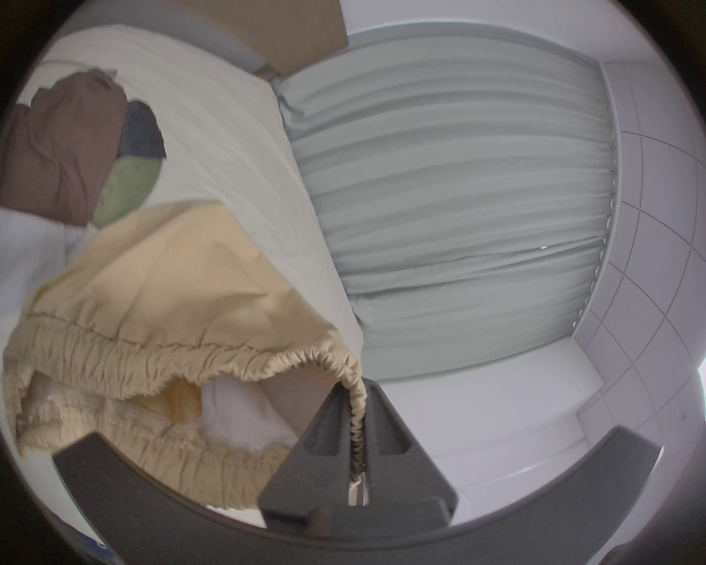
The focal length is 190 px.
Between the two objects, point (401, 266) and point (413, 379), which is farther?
point (413, 379)

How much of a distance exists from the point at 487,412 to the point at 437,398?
1.807 ft

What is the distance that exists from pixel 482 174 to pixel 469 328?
1232 millimetres

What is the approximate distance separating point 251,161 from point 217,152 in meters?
0.17

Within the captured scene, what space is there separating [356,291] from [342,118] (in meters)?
1.12

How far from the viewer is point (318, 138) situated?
2.954 feet

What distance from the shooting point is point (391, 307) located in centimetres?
146.4

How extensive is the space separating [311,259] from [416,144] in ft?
2.75

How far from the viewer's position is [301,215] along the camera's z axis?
918 millimetres

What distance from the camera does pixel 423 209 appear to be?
1.07m

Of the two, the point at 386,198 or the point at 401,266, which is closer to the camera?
the point at 386,198

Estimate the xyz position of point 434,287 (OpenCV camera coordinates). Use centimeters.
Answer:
(60.6, 3.5, 134.6)

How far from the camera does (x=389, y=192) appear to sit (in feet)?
3.40

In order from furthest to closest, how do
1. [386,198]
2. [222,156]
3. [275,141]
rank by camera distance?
[386,198], [275,141], [222,156]

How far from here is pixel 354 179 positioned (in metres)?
1.03

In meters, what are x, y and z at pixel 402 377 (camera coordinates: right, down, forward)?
(0.550, 1.053, 1.950)

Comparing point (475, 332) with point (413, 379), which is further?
point (413, 379)

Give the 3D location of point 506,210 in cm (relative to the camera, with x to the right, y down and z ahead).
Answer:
(99.2, -46.5, 98.2)

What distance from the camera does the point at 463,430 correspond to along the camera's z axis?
1435 mm

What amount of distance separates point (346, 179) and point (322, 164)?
0.551 ft

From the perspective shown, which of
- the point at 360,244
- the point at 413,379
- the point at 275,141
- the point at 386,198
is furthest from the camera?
the point at 413,379

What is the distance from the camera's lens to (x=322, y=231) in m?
1.22

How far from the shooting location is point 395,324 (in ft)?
5.03
